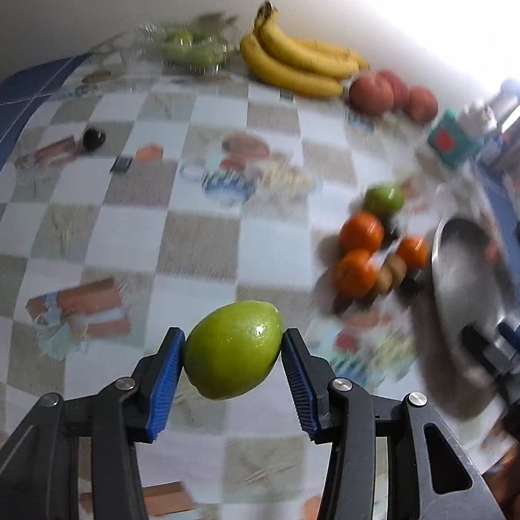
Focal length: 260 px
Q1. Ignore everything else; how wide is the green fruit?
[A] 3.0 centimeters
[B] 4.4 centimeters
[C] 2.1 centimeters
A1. B

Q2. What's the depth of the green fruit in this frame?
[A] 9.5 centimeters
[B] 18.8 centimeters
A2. A

